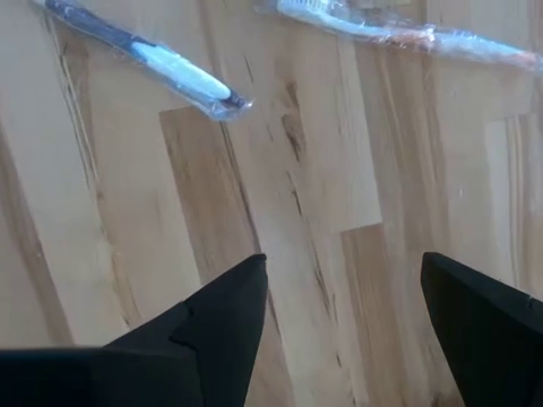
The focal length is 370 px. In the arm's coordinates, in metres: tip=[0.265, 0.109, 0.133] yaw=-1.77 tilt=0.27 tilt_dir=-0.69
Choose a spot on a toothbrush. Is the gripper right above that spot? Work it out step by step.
Toothbrush: pixel (189, 79)
Spot straight below the gripper: (303, 204)
Offset right in the picture ≈ -0.072 m
Offset up in the picture ≈ 0.079 m
Picture right, in the arm's axes = (cos(yaw), sin(yaw)) = (cos(-1.77), sin(-1.77)) = (-0.198, -0.980)
Picture up, in the arm's axes = (-sin(yaw), cos(yaw)) = (0.980, -0.198)
Move = offset right × picture right + offset up × picture up = -0.072 × (-0.198, -0.980) + 0.079 × (0.980, -0.198) = (0.092, 0.055) m
New position = tip + move = (0.265, 0.109) + (0.092, 0.055) = (0.357, 0.164) m
Distance to move = √(0.092² + 0.055²) = 0.107 m
Lined up (within 0.02 m)? 0.107 ≥ 0.02, so no
